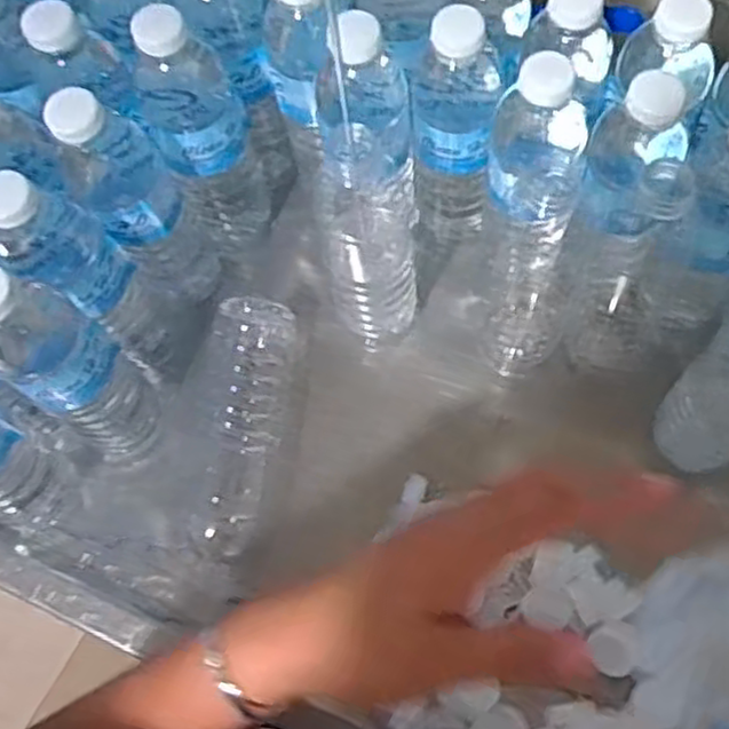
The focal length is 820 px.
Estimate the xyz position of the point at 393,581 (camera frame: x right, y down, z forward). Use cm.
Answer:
(1.0, 7.7, 28.6)

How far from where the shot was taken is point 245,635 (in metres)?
0.324

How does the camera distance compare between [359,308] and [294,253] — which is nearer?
[359,308]

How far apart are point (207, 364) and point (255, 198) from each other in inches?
5.60

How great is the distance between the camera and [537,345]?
0.609m

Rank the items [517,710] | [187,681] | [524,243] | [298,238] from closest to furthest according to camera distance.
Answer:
1. [187,681]
2. [517,710]
3. [524,243]
4. [298,238]

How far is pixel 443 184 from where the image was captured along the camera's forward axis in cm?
60.4

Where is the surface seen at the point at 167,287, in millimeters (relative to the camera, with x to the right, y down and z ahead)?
(-146, -57, 624)

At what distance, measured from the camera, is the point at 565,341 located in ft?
1.994

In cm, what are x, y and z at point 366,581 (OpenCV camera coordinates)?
(0.1, 7.8, 28.9)

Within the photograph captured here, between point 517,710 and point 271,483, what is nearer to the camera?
point 517,710

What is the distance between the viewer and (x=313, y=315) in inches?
25.64

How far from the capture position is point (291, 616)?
307mm

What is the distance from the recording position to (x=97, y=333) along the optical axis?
0.512 meters

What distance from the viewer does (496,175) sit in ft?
1.802

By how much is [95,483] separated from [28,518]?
0.051 meters

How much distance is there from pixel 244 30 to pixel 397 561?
429 mm

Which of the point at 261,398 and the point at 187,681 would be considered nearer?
the point at 187,681

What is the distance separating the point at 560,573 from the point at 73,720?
0.988 ft

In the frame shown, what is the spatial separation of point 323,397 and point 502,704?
254 mm

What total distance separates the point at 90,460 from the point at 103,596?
10.1cm

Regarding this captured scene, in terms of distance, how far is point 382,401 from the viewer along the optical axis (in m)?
0.640

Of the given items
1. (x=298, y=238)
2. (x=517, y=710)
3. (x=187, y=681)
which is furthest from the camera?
(x=298, y=238)
